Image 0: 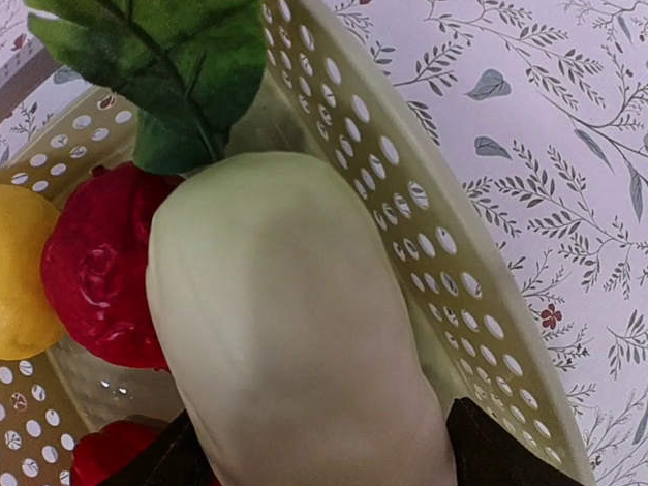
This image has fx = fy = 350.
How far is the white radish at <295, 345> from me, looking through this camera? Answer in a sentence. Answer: It's 2.5 in away.
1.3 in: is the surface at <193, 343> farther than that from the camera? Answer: yes
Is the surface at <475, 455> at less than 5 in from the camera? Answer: yes
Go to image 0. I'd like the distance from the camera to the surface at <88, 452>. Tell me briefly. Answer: Somewhere near 4.2 in.
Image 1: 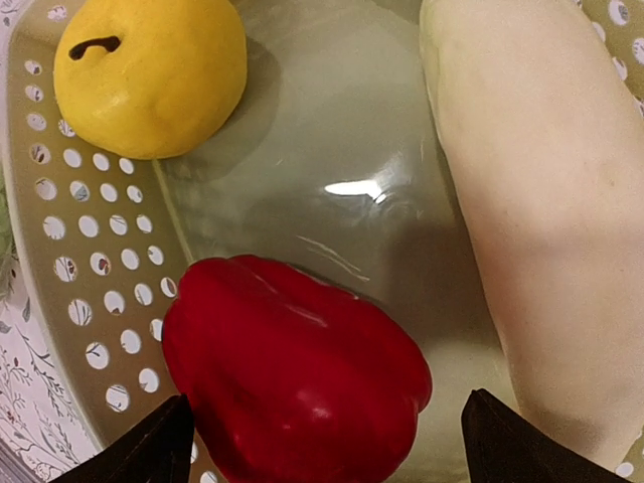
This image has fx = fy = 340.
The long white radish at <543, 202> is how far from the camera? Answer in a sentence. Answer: That's 2.9 in.
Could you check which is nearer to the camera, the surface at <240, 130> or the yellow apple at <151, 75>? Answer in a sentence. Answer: The closer one is the yellow apple at <151, 75>.
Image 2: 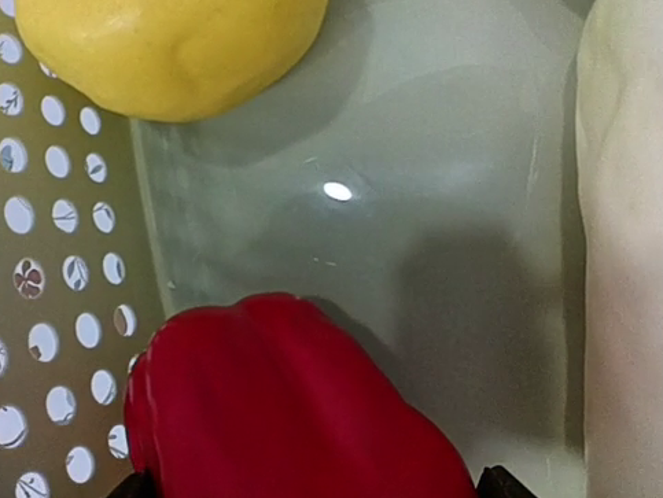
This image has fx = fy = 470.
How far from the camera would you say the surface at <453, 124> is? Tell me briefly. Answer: About 4.8 in.
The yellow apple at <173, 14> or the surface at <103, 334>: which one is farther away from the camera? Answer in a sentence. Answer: The farther one is the surface at <103, 334>.
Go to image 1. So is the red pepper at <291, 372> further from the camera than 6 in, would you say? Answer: no
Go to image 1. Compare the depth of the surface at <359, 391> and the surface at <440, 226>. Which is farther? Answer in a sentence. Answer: It would be the surface at <440, 226>.
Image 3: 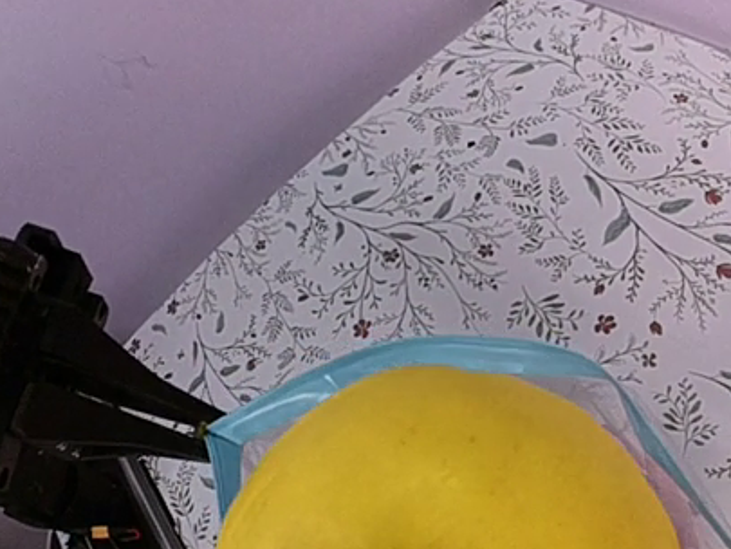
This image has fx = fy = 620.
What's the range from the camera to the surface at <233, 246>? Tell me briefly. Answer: Roughly 26.6 in.
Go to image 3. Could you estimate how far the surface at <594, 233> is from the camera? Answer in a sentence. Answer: It's 19.1 in away.
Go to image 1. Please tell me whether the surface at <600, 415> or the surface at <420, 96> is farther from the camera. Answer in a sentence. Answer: My answer is the surface at <420, 96>.
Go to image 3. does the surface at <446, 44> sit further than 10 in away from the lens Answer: yes
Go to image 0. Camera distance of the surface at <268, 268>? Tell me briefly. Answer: Approximately 2.5 in.
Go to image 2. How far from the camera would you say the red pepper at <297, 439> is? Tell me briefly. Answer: Maybe 3.1 in.
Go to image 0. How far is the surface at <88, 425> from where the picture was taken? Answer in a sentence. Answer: That's 5.8 in.
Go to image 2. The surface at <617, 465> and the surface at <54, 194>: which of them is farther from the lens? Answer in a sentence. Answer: It's the surface at <54, 194>.
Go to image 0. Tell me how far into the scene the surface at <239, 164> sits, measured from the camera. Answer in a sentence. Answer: It's roughly 2.8 in from the lens.
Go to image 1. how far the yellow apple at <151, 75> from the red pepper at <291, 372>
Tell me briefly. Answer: Roughly 3.6 in in a straight line.
